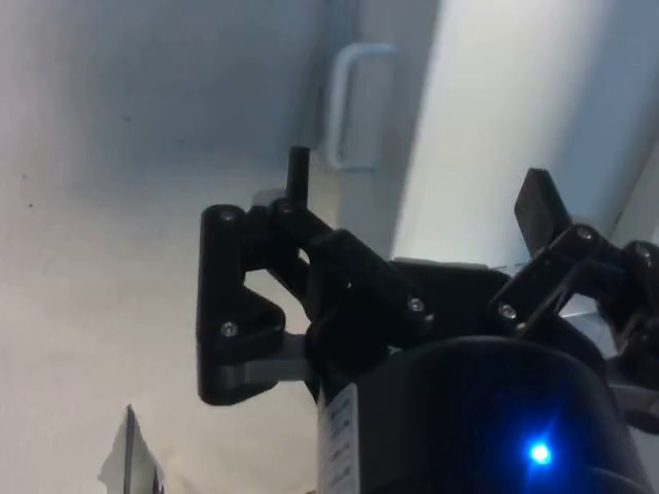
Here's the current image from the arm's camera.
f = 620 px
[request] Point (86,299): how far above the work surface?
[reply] Roughly 0.0 centimetres.
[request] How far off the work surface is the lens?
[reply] Roughly 43.0 centimetres.
